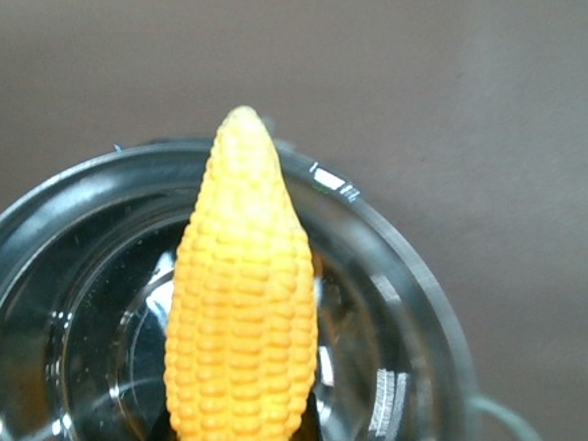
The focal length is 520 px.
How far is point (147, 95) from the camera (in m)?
0.343
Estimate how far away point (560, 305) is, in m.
0.320
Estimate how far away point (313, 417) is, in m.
0.139
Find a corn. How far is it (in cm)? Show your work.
Pixel: (241, 334)
Edge pixels: (168, 325), (316, 331)
Apparent span = sqrt((316 - 168)^2 + (331 - 325)^2) = 148 px
True span ≈ 3.9 cm
Depth = focal length * true span / apparent span = 520 * 3.9 / 148 = 13.7 cm
